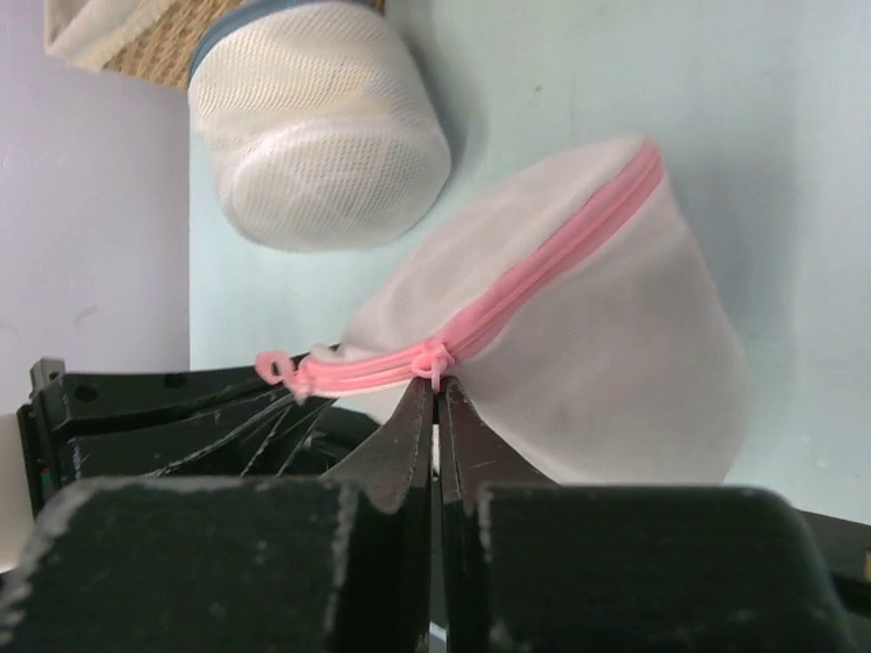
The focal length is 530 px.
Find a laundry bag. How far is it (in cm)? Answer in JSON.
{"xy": [313, 114], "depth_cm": 32.4}
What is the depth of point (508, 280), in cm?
14.8
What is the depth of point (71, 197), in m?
0.680
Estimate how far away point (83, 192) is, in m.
0.689
